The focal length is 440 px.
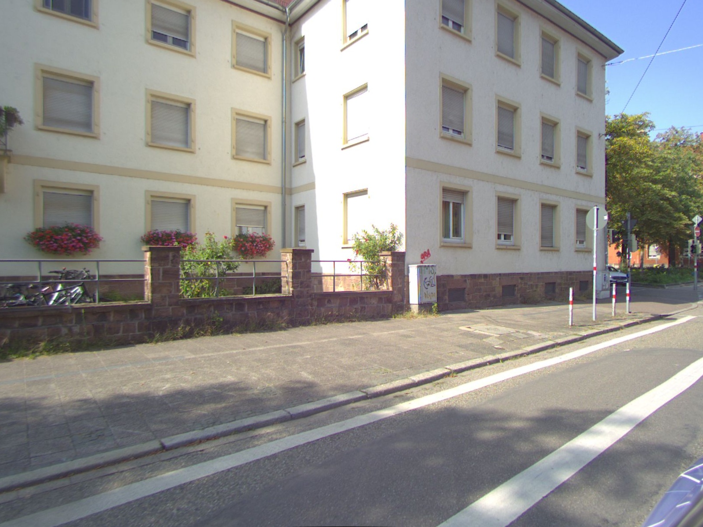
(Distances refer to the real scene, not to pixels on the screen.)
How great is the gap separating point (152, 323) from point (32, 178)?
7023 millimetres

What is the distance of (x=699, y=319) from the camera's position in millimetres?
12419

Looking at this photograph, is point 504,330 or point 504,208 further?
point 504,208

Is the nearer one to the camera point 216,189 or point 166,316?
point 166,316

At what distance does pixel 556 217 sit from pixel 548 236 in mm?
833

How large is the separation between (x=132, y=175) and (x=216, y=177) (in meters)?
2.56

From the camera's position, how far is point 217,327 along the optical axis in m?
8.28

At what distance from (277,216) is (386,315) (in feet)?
22.1

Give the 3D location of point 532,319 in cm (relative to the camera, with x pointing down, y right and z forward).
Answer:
(136, 459, 1117)

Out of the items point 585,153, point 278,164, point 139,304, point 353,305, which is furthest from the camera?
point 585,153

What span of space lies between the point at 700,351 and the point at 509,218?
25.9 ft

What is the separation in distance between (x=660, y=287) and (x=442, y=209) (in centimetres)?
2093

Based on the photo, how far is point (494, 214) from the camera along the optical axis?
13.9 meters

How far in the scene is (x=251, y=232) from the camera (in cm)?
1521

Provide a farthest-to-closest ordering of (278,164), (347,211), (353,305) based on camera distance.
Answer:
1. (278,164)
2. (347,211)
3. (353,305)

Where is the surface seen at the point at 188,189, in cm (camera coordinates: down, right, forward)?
(-229, -522, 1385)

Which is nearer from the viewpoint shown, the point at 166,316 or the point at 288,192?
the point at 166,316

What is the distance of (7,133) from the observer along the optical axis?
11.0 meters

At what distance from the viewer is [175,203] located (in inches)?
543

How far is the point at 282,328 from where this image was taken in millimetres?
8942

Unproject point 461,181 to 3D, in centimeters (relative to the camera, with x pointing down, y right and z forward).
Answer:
(-233, 322, 1286)

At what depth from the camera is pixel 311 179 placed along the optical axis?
1504cm

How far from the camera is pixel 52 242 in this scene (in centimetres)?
1139
